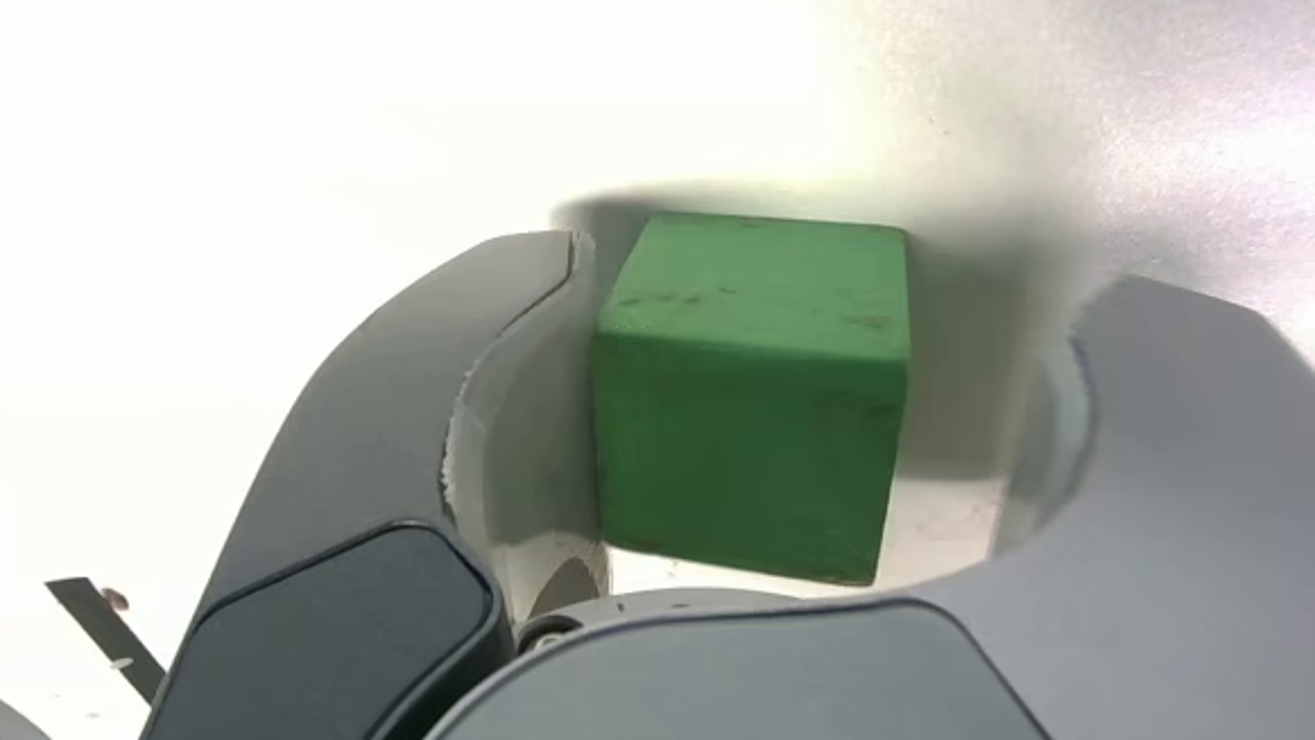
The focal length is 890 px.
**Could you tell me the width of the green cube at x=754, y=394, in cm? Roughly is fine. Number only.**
4

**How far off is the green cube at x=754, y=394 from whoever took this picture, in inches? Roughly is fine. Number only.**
4

